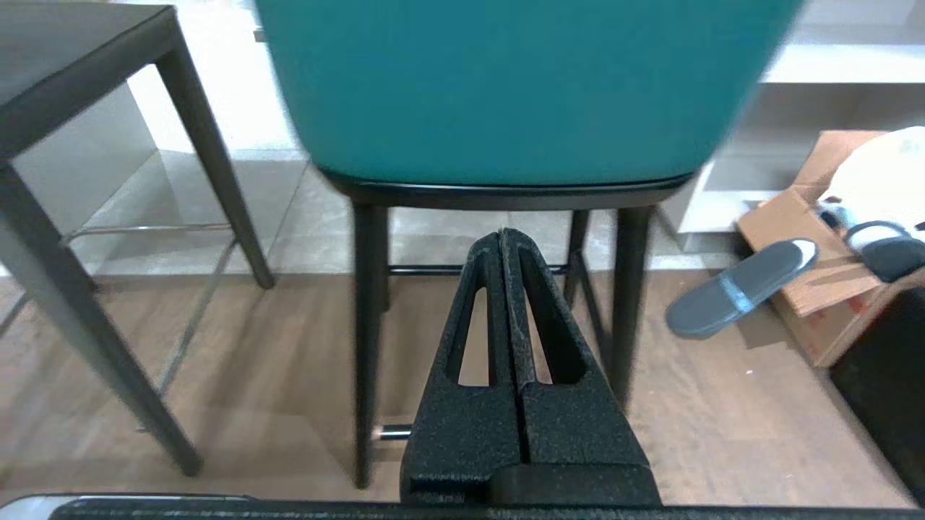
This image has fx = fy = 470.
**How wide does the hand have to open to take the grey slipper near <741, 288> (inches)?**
3.9

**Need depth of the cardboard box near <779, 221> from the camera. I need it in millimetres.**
992

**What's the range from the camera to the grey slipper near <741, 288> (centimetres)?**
93.5

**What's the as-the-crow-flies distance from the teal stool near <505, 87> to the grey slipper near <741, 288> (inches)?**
33.2

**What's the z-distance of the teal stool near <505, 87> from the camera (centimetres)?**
30.3

